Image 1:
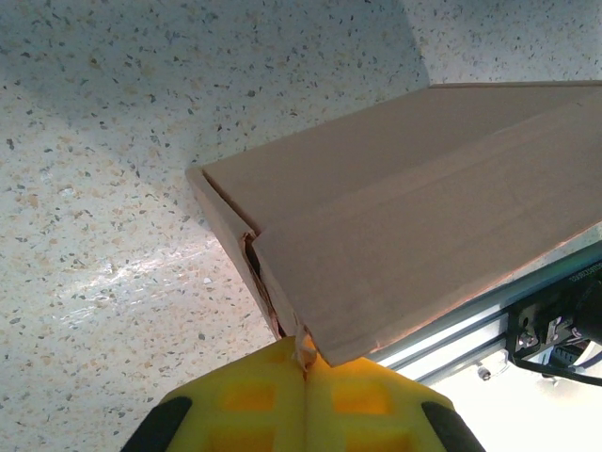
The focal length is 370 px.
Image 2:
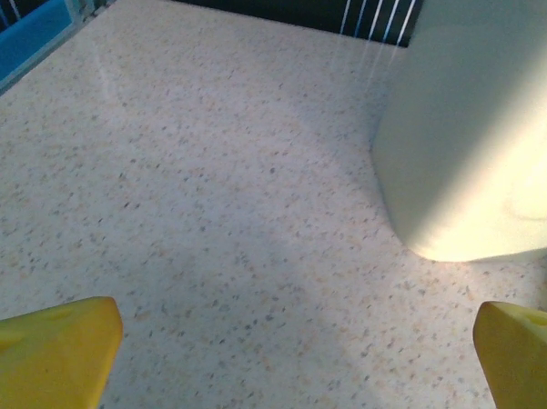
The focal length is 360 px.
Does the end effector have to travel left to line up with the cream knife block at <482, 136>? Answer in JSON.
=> {"result": false}
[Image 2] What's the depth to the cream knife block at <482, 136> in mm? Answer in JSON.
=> {"result_mm": 160}
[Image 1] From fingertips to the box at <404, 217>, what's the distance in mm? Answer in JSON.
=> {"result_mm": 45}
